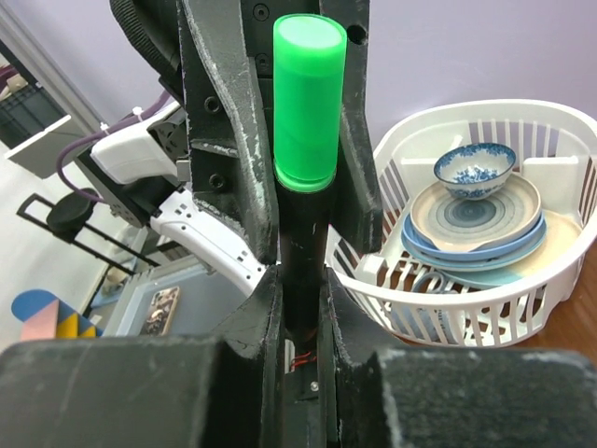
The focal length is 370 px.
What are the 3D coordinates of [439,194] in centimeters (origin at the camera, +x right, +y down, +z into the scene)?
(23.0, -6.0, 62.9)

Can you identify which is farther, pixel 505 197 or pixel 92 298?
pixel 92 298

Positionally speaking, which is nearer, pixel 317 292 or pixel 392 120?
pixel 317 292

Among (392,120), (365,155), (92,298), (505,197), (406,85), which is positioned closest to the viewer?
(365,155)

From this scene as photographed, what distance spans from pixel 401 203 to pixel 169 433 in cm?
71.8

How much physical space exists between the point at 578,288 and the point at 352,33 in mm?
522

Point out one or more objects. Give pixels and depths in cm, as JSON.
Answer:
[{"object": "blue patterned bowl", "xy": [475, 168], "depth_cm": 61.9}, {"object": "short black marker", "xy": [304, 242], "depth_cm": 10.6}]

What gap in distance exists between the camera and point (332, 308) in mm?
98

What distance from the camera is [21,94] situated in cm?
268.8

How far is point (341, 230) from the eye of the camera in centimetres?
10.8

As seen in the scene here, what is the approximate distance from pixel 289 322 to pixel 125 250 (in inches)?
110.37

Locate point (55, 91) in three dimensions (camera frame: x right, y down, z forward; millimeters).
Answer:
(-432, -239, 625)

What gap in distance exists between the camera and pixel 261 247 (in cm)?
8.9

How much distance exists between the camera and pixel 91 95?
64.0 centimetres

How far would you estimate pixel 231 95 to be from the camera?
104mm

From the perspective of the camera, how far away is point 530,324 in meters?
0.44

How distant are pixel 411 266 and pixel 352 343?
0.53 m

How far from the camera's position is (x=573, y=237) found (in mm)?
505
